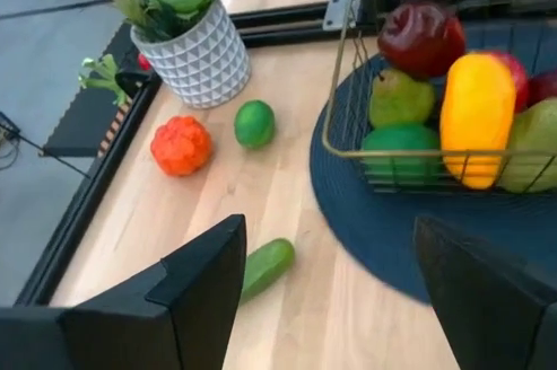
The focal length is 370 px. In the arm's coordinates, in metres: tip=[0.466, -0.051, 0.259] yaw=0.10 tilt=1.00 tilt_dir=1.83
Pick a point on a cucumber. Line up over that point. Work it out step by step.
Cucumber: pixel (271, 258)
Going straight down, the gripper lands at: (383, 366)
Gap right in the picture ≈ -0.093 m
Gap up in the picture ≈ 0.094 m
Picture right, in the arm's axes = (cos(yaw), sin(yaw)) = (cos(0.10), sin(0.10)) = (0.995, 0.100)
Picture up, in the arm's axes = (-sin(yaw), cos(yaw)) = (-0.100, 0.995)
Move = gap right · picture right + gap up · picture up = -0.093 · (0.995, 0.100) + 0.094 · (-0.100, 0.995) = (-0.102, 0.084) m
Target = tip + move = (0.466, -0.051) + (-0.102, 0.084) = (0.364, 0.033) m
Length of the move = √((-0.102)² + 0.084²) = 0.132 m
Lined up to begin with (within 0.02 m)? 0.132 ≥ 0.02, so no
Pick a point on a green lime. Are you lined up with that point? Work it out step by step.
Green lime: pixel (255, 116)
Going straight down, the gripper lands at: (383, 366)
Gap right in the picture ≈ -0.113 m
Gap up in the picture ≈ 0.274 m
Picture right, in the arm's axes = (cos(yaw), sin(yaw)) = (cos(0.10), sin(0.10)) = (0.995, 0.100)
Picture up, in the arm's axes = (-sin(yaw), cos(yaw)) = (-0.100, 0.995)
Move = gap right · picture right + gap up · picture up = -0.113 · (0.995, 0.100) + 0.274 · (-0.100, 0.995) = (-0.140, 0.261) m
Target = tip + move = (0.466, -0.051) + (-0.140, 0.261) = (0.326, 0.210) m
Length of the move = √((-0.140)² + 0.261²) = 0.296 m
Lined up (within 0.02 m)? 0.296 ≥ 0.02, so no
